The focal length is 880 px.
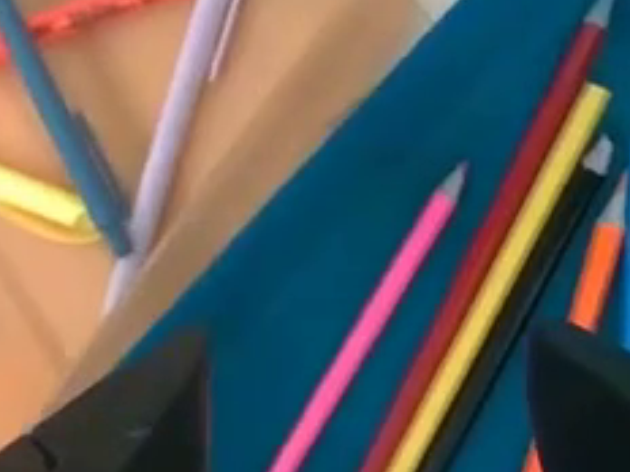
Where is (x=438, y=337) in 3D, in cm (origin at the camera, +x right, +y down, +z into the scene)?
(3.6, 2.9, 26.0)

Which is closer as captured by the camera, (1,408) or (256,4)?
(256,4)

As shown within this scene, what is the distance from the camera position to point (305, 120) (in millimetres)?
266

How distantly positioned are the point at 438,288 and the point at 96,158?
12.1cm

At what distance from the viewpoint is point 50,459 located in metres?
0.070

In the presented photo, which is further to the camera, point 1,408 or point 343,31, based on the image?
point 1,408

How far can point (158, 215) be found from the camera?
0.950 feet

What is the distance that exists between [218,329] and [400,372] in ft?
0.191

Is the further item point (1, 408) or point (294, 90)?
point (1, 408)

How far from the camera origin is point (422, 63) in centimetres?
20.7

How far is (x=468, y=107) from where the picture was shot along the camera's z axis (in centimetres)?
25.1

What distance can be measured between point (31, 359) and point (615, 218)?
206 millimetres

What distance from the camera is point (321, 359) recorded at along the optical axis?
27.8cm

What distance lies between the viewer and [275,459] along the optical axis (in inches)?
11.25

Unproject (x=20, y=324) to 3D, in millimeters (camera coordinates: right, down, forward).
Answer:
(-107, 32, 318)

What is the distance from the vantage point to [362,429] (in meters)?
0.276

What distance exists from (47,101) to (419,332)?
5.57 inches

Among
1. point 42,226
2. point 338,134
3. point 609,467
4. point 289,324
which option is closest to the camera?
point 609,467

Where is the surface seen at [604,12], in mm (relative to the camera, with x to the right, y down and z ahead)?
(77, -60, 235)

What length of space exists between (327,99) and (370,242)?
0.148 ft

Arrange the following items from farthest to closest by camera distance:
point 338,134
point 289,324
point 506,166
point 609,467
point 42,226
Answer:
1. point 42,226
2. point 289,324
3. point 506,166
4. point 338,134
5. point 609,467

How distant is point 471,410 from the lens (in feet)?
0.851

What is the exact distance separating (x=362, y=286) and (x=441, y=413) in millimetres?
44
